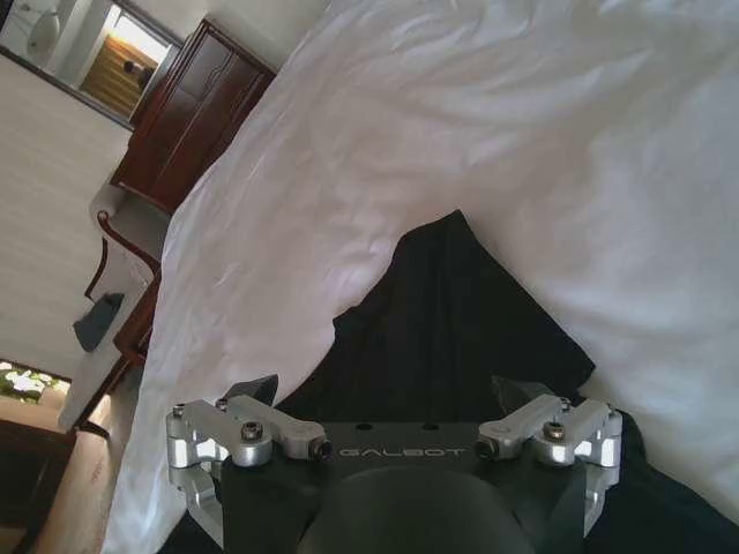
Q: Which of the black cloth at pixel [450, 312] and the surface at [46, 204] is the camera farther from?
A: The surface at [46, 204].
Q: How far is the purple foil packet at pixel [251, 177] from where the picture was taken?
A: I don't see any purple foil packet in this image.
